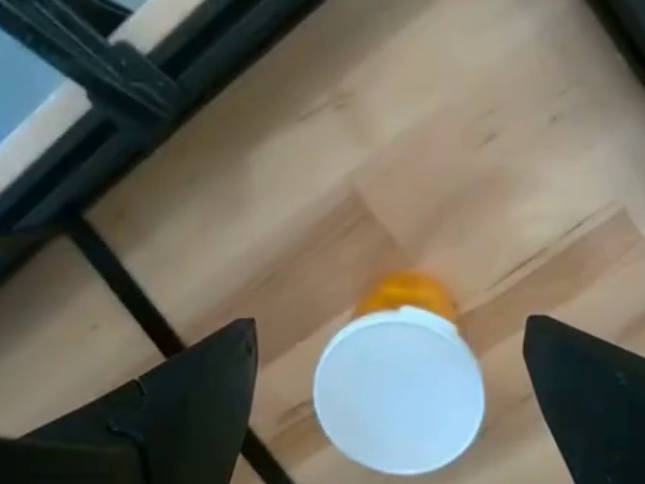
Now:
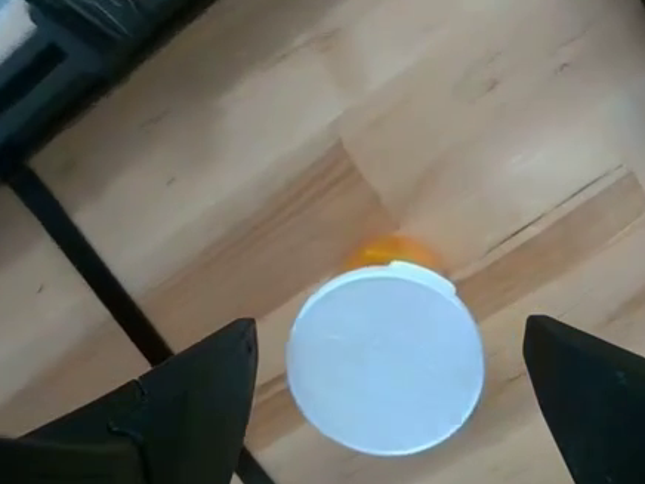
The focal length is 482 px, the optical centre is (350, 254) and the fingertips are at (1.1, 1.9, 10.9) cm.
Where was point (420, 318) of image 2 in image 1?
[427, 356]
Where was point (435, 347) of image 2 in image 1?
[440, 380]
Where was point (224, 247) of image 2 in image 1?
[256, 286]
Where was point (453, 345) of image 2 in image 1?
[456, 378]
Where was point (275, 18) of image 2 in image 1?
[297, 84]
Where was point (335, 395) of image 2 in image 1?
[355, 423]
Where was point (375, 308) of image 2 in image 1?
[388, 348]
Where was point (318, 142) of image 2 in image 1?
[337, 191]
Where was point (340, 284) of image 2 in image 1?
[359, 328]
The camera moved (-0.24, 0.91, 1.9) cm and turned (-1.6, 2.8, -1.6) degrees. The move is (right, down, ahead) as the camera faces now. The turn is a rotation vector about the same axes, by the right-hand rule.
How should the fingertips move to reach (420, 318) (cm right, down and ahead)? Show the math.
Match in image 1: (427, 356)
Lens distortion: small
With the camera's turn undone = (427, 356) rotated by (1.6, -2.8, 1.6) degrees = (400, 343)
Parallax in y = 343 - 318 = 25 px
Pixels from centre = 343 - 254 = 89 px
Depth = (focal length * move down - pixels from centre * move ahead) / parallax = (482 * 0.91 - 89 * 1.9) / 25 = (438.62 - 169.1) / 25 = 269.52 / 25 = 10.8 cm
Right of the camera = (x - centre x) * depth / focal length = (420 - 350) * 10.8 / 482 = 1.6 cm
Down from the camera = (y - centre y) * depth / focal length = (318 - 254) * 10.8 / 482 = 1.4 cm
Offset = (right, down, depth) - fingertips = (1.6, 1.4, 10.8) - (1.1, 1.9, 10.9) = (0.5, -0.5, -0.1) cm
If I closed now, would that point be between the fingertips? yes
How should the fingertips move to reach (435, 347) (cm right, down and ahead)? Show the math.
Match in image 1: (440, 380)
Lens distortion: small
With the camera's turn undone = (440, 380) rotated by (1.6, -2.8, 1.6) degrees = (412, 367)
Parallax in x = 412 - 435 = -23 px
Pixels from centre = 412 - 350 = 62 px
Depth = (focal length * move right - pixels from centre * move ahead) / parallax = (482 * (-0.24) - 62 * 1.9) / (-23) = (-115.68 - 117.8) / (-23) = -233.48 / (-23) = 10.2 cm
Right of the camera = (x - centre x) * depth / focal length = (435 - 350) * 10.2 / 482 = 1.8 cm
Down from the camera = (y - centre y) * depth / focal length = (347 - 254) * 10.2 / 482 = 2.0 cm
Offset = (right, down, depth) - fingertips = (1.8, 2.0, 10.2) - (1.1, 1.9, 10.9) = (0.7, 0.1, -0.7) cm
If I closed now, would that point be between the fingertips? yes
